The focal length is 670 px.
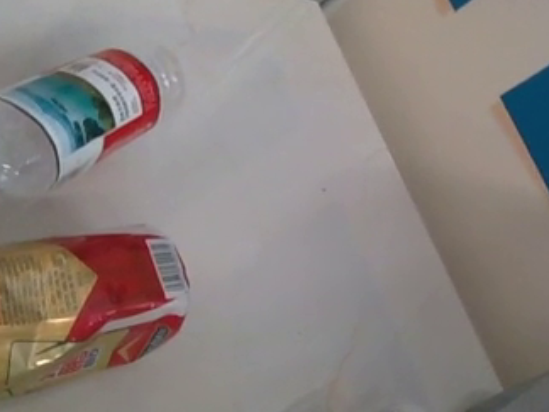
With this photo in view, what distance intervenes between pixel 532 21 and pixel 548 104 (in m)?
0.090

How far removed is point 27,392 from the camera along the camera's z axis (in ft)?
1.143

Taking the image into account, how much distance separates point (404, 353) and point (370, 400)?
7.6 centimetres

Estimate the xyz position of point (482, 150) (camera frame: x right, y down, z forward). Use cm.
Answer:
(23.3, -6.3, 72.8)

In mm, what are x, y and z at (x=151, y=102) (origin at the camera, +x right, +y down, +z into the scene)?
(-74, -63, 415)

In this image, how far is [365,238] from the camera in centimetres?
63.0

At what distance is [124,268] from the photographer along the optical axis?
34.0 cm

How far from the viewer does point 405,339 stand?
1.967 ft

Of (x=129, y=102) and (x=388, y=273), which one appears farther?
(x=388, y=273)

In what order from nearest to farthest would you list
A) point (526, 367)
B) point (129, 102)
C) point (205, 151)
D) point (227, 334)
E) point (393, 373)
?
point (129, 102) → point (227, 334) → point (205, 151) → point (393, 373) → point (526, 367)

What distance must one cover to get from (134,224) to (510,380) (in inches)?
19.07

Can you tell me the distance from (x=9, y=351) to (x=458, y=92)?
582 millimetres

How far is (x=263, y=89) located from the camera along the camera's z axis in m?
0.628

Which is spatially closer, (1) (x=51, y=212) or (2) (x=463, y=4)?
(1) (x=51, y=212)

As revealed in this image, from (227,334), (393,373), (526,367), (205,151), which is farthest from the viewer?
(526,367)

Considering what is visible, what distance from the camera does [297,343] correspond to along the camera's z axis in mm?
500

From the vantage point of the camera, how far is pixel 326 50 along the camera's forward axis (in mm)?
754

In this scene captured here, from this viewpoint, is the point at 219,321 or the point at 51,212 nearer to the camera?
the point at 51,212

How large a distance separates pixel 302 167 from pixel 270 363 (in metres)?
0.206

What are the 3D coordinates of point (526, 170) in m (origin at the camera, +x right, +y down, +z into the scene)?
(0.272, -0.039, 0.698)

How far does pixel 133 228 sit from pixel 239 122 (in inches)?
6.68

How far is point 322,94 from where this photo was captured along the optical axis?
2.298 feet

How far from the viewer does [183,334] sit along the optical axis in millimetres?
432
